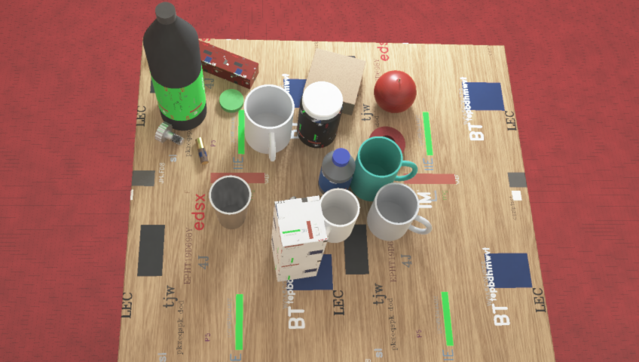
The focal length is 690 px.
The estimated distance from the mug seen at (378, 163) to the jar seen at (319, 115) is 0.17 meters.
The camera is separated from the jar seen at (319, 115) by 1.21 meters.
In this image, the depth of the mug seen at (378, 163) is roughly 1.31 meters.
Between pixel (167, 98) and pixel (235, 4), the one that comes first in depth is pixel (167, 98).
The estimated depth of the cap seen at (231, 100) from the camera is 1.33 meters.
